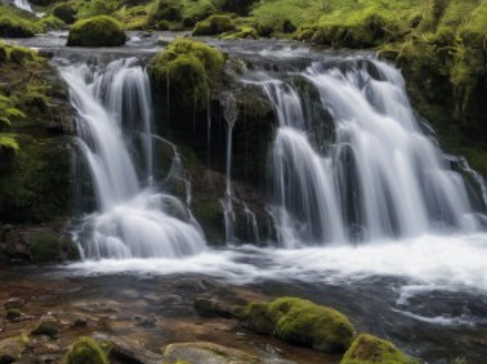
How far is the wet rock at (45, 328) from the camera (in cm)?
628.9
